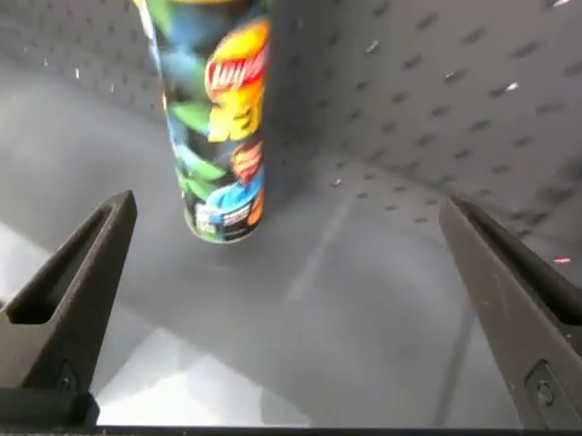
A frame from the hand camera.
Camera distance of the spot at pixel (471, 334)?
30 centimetres.
Camera-to-spot at pixel (535, 408) range?
8 centimetres.
Compute the depth of the spot at pixel (279, 397) in camera coordinates.
26 centimetres.
Which is nearer to the camera, would you say: the spot at pixel (195, 72) or the spot at pixel (277, 161)?
The spot at pixel (195, 72).
Give an estimate of the distance between the spot at pixel (471, 334) and the spot at pixel (277, 161).
20 centimetres.
How far is it from the spot at pixel (254, 205) over to the spot at pixel (278, 389)?
13 centimetres.
